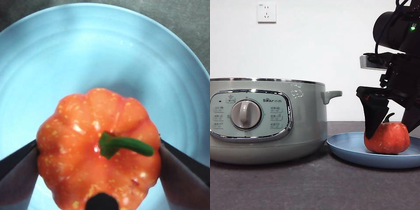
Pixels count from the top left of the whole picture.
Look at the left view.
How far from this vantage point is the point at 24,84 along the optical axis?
0.548 ft

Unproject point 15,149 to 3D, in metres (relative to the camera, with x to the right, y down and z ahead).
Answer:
(-0.076, 0.038, 0.166)

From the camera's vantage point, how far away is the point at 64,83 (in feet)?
0.555

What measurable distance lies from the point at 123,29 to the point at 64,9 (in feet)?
0.158

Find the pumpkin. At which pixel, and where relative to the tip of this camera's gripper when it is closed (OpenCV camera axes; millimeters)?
[99, 149], offset (2, -3, -32)

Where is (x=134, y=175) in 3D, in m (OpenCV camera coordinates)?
(0.015, 0.034, 0.097)

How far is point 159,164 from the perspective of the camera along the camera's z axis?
114mm

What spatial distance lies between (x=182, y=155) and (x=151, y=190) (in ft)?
0.243

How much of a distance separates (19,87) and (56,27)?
5.9 centimetres

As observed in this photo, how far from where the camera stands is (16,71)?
16.4 cm

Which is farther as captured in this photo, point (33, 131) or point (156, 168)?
point (33, 131)

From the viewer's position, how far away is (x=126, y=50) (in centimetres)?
16.6

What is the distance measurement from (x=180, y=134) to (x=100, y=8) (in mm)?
119

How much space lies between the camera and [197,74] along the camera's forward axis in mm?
151

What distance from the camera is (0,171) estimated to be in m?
0.084

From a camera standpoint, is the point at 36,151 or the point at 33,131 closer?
the point at 36,151

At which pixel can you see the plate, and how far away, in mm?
(87, 52), 169 mm

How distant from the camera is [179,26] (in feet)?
0.574
